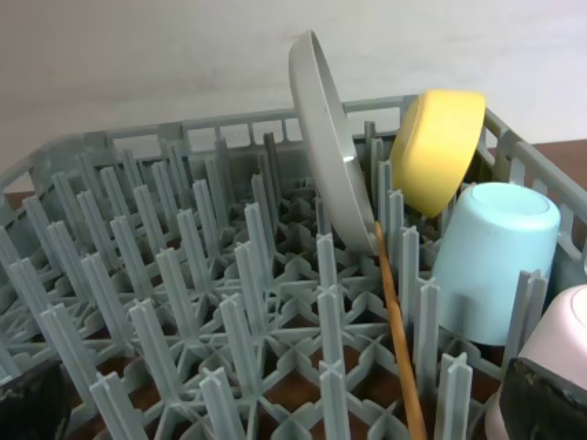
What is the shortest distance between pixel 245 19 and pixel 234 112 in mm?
114

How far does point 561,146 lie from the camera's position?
0.568 metres

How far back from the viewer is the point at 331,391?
199 mm

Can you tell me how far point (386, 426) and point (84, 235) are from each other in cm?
37.2

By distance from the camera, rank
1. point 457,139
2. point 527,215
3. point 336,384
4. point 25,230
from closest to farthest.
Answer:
point 336,384, point 527,215, point 457,139, point 25,230

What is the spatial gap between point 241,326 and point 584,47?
1.760ft

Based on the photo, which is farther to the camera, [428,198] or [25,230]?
[25,230]

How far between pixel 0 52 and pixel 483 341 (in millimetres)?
650

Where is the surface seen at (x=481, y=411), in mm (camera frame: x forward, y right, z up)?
(238, 101, -103)

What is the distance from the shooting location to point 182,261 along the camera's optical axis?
0.432 metres

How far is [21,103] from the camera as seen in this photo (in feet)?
1.989

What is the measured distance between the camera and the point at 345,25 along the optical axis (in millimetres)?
535

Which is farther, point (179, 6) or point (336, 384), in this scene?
point (179, 6)

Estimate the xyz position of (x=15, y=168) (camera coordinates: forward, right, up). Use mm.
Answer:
(457, -288, 53)

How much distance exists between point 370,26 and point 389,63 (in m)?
0.050

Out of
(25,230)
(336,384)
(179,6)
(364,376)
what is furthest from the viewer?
(179,6)

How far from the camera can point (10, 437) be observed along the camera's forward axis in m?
0.075

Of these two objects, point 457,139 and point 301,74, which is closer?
point 301,74

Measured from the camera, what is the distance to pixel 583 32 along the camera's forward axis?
52.1cm

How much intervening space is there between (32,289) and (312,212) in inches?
10.64

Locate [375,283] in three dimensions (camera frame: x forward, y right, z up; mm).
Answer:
(358, 66, -51)

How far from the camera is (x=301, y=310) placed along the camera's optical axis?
34.5cm

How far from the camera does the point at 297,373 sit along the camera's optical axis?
0.981ft
